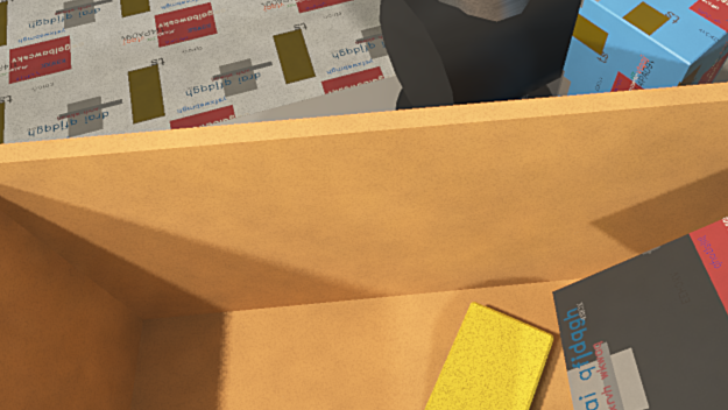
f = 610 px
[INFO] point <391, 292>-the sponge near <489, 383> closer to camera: the sponge near <489, 383>
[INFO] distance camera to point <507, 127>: 28.3 centimetres
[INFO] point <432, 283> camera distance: 45.2 centimetres
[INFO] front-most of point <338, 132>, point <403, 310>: point <338, 132>
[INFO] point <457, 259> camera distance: 41.5 centimetres
